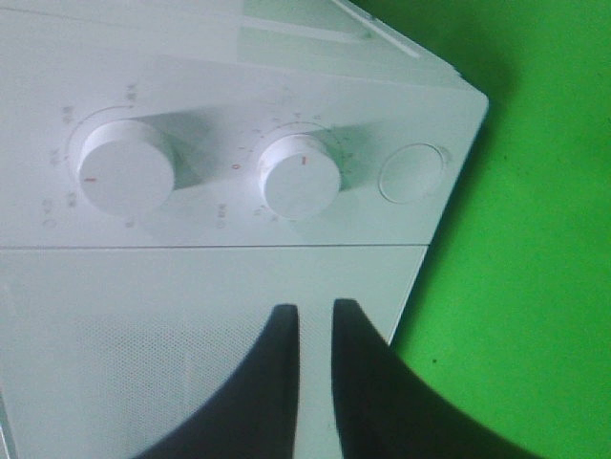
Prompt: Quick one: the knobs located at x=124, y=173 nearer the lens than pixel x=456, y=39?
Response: Yes.

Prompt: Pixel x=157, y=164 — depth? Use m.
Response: The camera is 0.191m from pixel x=157, y=164.

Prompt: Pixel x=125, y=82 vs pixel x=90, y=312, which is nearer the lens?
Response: Pixel x=125, y=82, it seems.

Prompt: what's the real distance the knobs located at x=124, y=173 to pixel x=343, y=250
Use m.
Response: ~0.121m

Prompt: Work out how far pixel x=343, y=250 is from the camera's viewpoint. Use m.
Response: 0.259m.

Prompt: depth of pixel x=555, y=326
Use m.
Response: 0.207m, roughly.

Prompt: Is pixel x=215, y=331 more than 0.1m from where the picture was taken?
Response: Yes.

